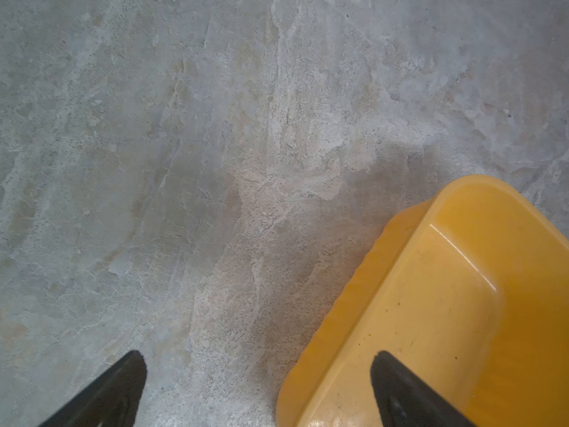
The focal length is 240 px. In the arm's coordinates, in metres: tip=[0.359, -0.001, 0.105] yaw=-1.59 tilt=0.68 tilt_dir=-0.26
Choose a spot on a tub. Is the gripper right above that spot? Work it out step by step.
Tub: pixel (474, 185)
Going straight down, the gripper lands at: (237, 316)
Offset right in the image ≈ 0.162 m
Offset up in the image ≈ 0.088 m
Image right, in the arm's axes = (cos(yaw), sin(yaw)) = (cos(-1.59), sin(-1.59)) = (-0.019, -1.000)
Image up, in the arm's axes = (-sin(yaw), cos(yaw)) = (1.000, -0.019)
Move = offset right × image right + offset up × image up = 0.162 × (-0.019, -1.000) + 0.088 × (1.000, -0.019) = (0.085, -0.164) m
Goal = tip + move = (0.359, -0.001) + (0.085, -0.164) = (0.444, -0.165) m
Distance to move = √(0.085² + (-0.164)²) = 0.185 m
Lined up (within 0.02 m)? 0.185 ≥ 0.02, so no
